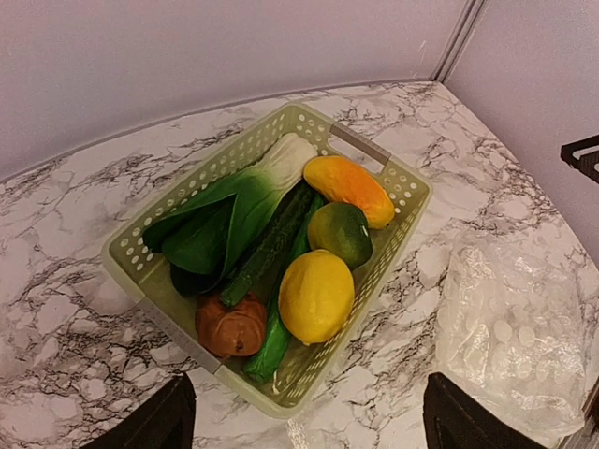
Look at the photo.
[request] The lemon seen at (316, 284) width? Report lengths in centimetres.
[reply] About 6.6 centimetres
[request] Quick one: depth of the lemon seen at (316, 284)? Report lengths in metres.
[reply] About 0.258 metres
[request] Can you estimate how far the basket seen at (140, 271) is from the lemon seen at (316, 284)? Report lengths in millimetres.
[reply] About 183 millimetres
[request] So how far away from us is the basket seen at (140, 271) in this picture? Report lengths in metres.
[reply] About 0.295 metres
